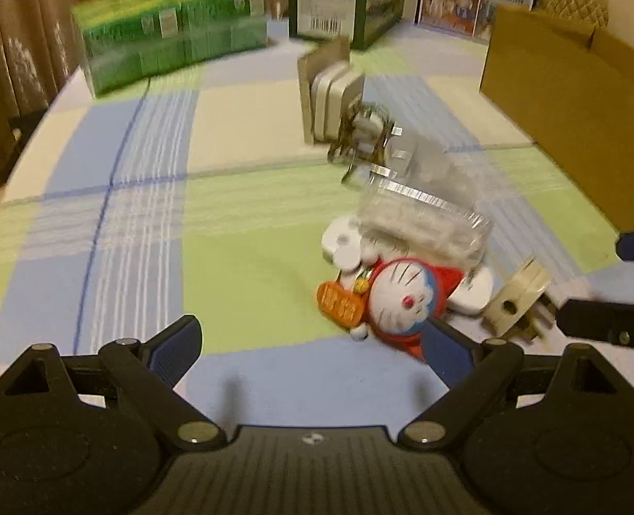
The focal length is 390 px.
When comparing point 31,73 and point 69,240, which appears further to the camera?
point 31,73

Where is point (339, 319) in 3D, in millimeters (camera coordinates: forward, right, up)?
(217, 12, -35)

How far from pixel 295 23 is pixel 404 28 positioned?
0.778 ft

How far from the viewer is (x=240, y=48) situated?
1.588 feet

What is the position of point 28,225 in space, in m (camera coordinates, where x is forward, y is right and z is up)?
(0.267, -0.249, 0.022)

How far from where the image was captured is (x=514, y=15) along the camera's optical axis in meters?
0.335

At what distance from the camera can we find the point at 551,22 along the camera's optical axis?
14.69 inches

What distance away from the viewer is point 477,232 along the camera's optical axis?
223mm

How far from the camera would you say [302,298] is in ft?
0.781

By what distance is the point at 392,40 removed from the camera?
0.567 meters

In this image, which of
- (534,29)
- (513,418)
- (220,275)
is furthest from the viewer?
(534,29)

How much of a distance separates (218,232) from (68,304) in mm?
121

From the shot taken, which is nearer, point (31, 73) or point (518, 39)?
point (518, 39)

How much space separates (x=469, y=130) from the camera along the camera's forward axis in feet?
1.265

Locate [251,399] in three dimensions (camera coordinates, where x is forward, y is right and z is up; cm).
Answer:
(19.2, -3.4, -7.5)

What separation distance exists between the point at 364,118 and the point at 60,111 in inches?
15.00

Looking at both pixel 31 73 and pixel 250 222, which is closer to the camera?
pixel 250 222

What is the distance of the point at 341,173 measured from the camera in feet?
1.065

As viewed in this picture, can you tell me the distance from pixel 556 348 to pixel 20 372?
268mm

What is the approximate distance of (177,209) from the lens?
28.7 cm

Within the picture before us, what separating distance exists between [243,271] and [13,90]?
1674mm

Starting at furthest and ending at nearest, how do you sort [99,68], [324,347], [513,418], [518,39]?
[99,68], [518,39], [324,347], [513,418]

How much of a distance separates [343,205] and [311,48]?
0.354m
